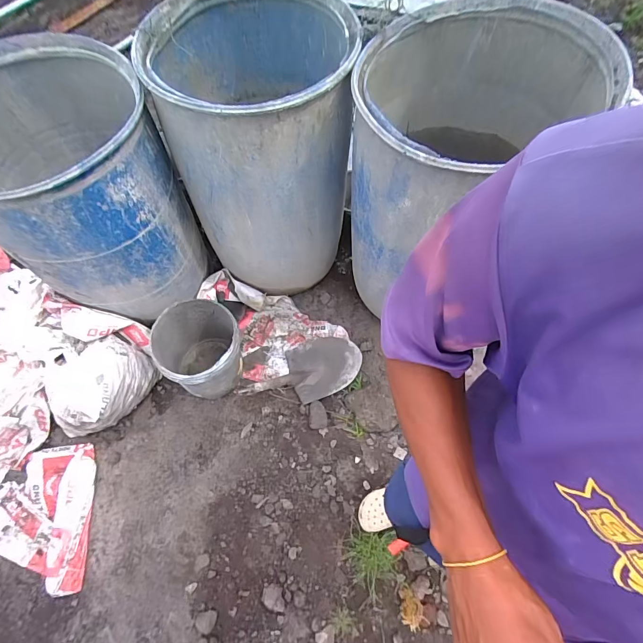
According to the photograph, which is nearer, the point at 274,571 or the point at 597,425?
the point at 597,425

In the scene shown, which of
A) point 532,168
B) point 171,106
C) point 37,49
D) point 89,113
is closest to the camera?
point 532,168

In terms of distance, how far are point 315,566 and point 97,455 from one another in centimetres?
84.5

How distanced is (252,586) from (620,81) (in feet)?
5.169

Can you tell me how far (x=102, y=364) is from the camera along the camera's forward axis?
1.220 m

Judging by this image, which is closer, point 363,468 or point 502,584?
point 502,584

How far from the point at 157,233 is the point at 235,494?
898 millimetres

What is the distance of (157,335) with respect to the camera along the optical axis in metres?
1.290

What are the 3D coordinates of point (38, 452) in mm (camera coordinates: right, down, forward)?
(-1020, 471, 1310)

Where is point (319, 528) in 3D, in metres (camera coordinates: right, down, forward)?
(-0.011, 0.670, 1.238)

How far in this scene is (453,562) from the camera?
1.049 feet

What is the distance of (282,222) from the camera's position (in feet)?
3.746

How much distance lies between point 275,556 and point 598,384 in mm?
1257

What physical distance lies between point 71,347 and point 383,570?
123.1 cm

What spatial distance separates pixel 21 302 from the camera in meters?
1.427

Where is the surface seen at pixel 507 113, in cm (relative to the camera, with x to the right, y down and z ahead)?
(53.6, -60.4, 111.2)

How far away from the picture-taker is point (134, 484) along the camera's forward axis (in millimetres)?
1302

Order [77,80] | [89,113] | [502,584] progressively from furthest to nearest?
[89,113] → [77,80] → [502,584]

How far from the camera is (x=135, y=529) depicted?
1.245 m

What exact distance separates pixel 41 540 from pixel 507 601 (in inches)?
58.51

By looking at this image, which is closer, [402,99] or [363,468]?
[402,99]

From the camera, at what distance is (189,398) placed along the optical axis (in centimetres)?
144.1

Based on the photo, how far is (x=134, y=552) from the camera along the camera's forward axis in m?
1.213
